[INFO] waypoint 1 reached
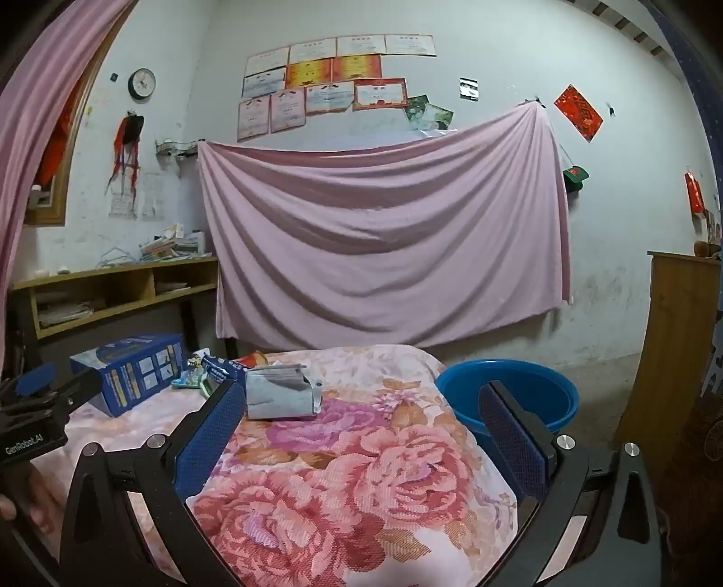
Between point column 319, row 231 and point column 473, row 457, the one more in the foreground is point column 473, row 457.
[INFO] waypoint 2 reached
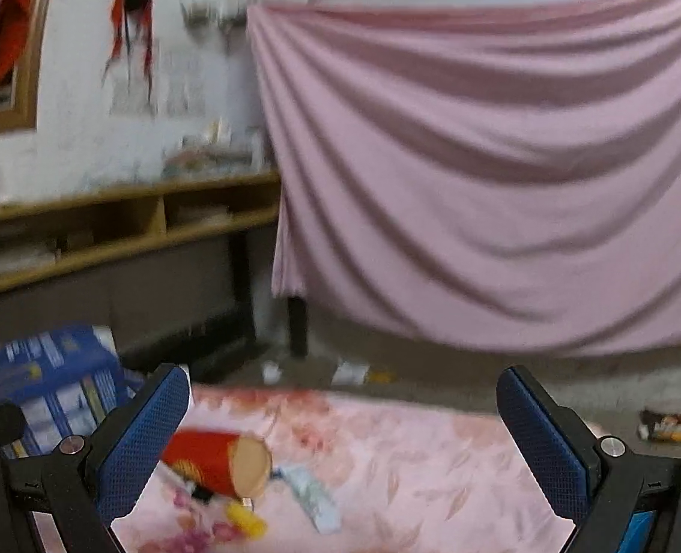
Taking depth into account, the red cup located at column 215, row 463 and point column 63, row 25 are 1.27 metres apart.
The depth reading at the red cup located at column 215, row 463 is 0.22 metres.
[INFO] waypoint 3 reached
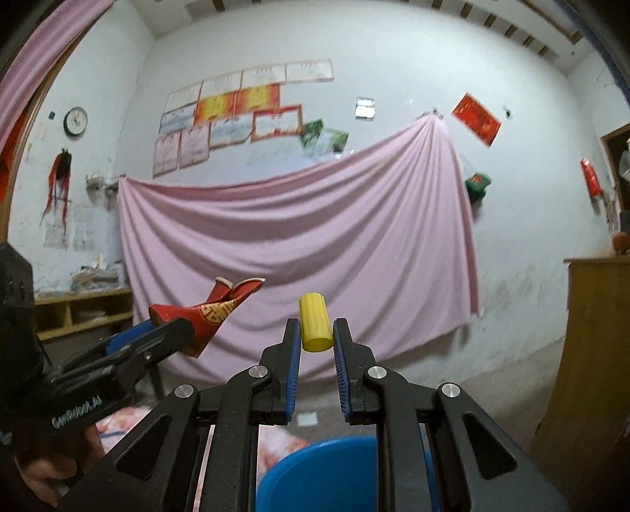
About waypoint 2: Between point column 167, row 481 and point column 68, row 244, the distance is 0.80 metres.
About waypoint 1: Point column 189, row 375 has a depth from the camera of 0.38 metres.
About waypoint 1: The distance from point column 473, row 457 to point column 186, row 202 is 1.73 metres.
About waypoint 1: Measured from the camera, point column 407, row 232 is 1.20 metres away.
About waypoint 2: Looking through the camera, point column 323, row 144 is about 1.06 metres away.
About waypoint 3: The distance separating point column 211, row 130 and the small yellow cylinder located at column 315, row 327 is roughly 1.43 metres.
